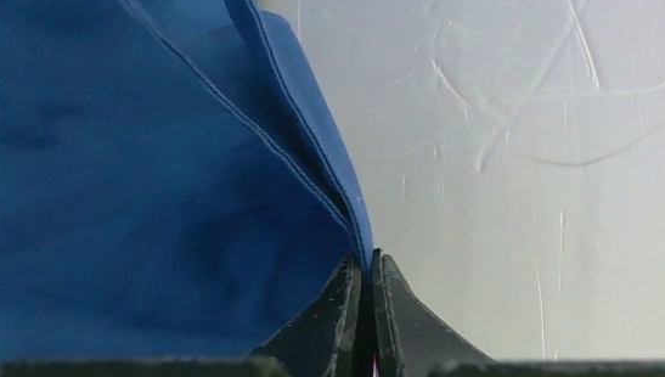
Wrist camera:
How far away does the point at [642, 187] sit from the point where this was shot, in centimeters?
26.3 centimeters.
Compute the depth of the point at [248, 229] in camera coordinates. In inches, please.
10.4 inches.
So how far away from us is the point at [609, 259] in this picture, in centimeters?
27.4 centimeters.
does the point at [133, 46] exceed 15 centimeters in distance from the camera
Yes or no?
Yes.
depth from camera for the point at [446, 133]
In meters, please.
0.332 meters.
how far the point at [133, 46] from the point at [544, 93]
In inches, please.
9.0 inches.
